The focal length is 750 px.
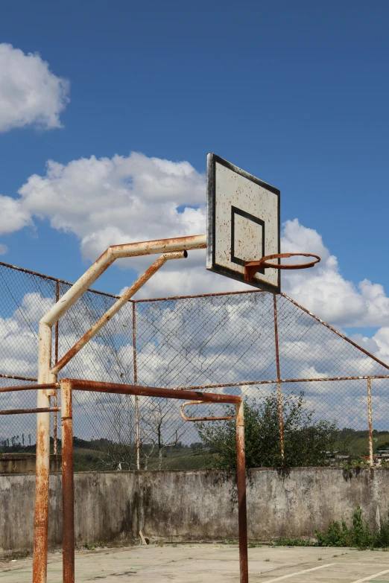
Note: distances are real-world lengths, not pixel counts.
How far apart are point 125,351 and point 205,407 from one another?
2.19 meters

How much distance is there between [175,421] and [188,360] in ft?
3.51

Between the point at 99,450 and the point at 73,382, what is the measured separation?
287 inches

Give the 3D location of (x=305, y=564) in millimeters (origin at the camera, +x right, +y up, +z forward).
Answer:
(1432, -3540, 9672)

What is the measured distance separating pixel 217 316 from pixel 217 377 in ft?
3.43

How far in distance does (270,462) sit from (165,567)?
3.46 meters

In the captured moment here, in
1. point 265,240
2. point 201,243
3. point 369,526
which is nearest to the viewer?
point 201,243

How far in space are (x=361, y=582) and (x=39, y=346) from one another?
4416 millimetres

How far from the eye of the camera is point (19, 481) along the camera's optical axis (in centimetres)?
1119

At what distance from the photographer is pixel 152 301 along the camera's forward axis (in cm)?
1389

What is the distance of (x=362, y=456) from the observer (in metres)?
12.3

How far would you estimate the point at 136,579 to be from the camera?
8.80m

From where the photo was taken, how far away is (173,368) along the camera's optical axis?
12922 millimetres

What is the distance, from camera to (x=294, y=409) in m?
12.4

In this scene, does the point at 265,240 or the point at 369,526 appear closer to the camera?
the point at 265,240

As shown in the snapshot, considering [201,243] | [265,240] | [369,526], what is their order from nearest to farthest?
[201,243] → [265,240] → [369,526]

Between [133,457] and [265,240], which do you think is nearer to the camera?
[265,240]

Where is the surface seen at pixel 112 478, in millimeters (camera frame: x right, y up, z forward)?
(-1448, -3289, 13141)

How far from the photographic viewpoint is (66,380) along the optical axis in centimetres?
548

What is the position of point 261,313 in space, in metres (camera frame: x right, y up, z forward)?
(1.12, -0.37, 12.39)

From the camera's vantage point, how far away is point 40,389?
575cm

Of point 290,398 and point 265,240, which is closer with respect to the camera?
point 265,240

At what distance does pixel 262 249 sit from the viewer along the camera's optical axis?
720cm
